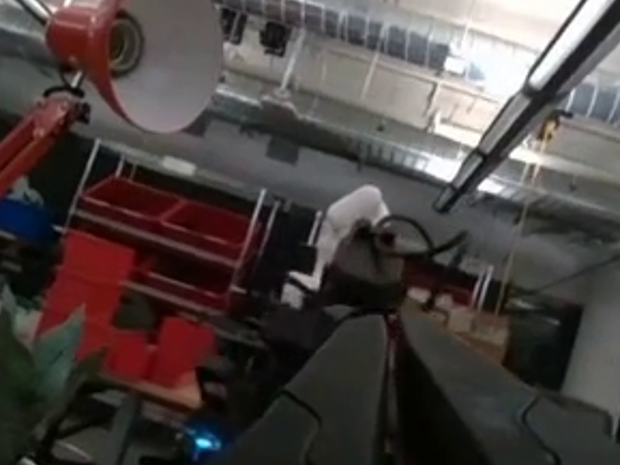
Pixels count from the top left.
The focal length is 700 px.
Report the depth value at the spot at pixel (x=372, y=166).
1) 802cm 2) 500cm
2)
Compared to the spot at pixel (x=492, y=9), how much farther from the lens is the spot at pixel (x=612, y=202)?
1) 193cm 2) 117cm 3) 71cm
2)
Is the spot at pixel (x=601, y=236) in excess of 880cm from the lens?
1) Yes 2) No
2)
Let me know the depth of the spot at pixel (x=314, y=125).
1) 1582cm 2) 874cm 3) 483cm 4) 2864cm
3)
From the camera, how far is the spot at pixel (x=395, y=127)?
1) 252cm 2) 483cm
2)
